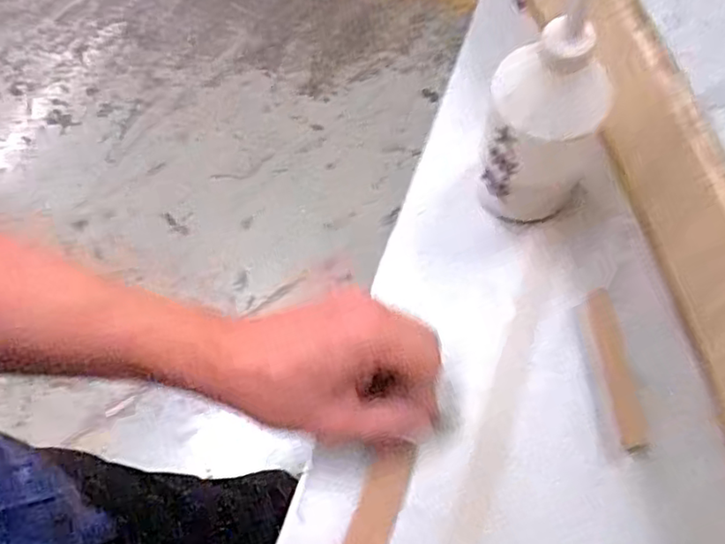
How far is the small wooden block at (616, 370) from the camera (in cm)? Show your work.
Edges: (595, 290), (638, 450)
Physical span ≈ 10.9 cm
Span in the image = √((638 - 595)² + (450 - 290)²) = 166 px
Focal length ≈ 640 px
Distance from the camera = focal length · physical span / span in the image = 640 · 10.9 / 166 = 42.0 cm
